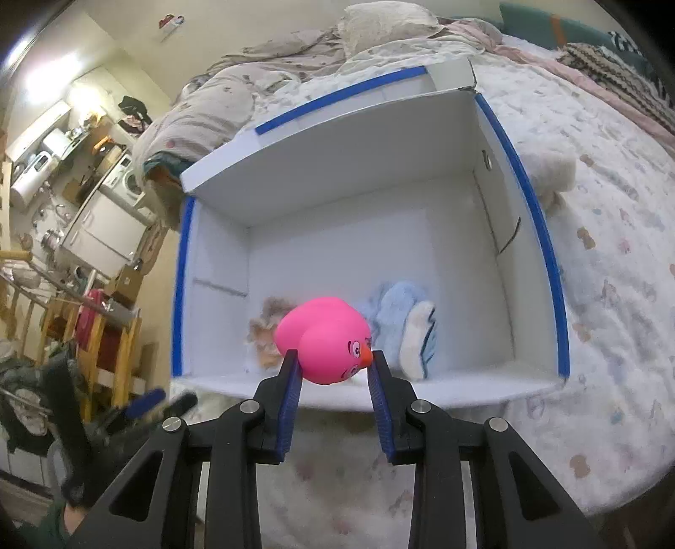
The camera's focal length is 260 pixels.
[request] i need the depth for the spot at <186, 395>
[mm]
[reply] Approximately 205 millimetres.
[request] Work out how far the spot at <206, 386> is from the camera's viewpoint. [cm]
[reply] Somewhere near 20.3 centimetres.
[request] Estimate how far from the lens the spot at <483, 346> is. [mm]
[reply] 220 millimetres or so.
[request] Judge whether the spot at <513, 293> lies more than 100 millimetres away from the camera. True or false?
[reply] True
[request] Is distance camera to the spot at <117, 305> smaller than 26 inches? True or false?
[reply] False
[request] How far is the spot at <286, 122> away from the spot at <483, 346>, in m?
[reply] Looks like 0.477 metres.
